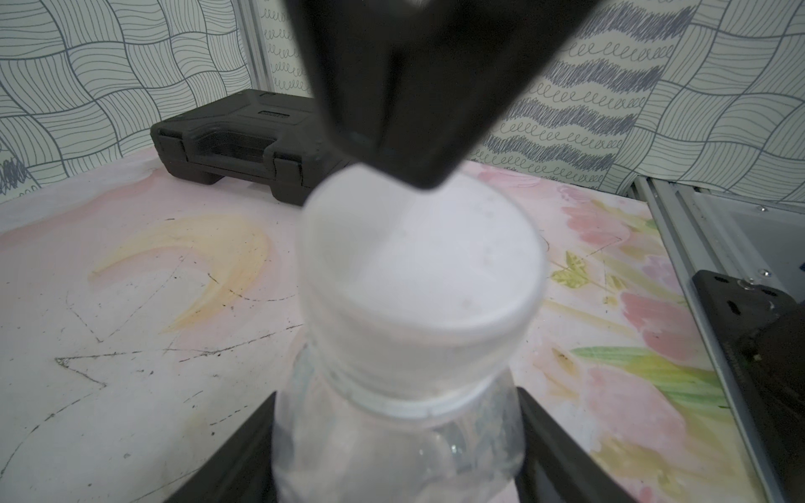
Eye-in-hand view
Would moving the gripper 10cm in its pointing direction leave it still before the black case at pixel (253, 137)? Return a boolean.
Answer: true
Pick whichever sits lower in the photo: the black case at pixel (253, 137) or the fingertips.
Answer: The fingertips are lower in the photo.
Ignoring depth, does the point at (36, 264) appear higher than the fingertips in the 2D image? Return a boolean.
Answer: True.
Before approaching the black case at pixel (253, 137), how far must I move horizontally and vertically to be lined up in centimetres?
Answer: Go 18cm left and 4cm up.
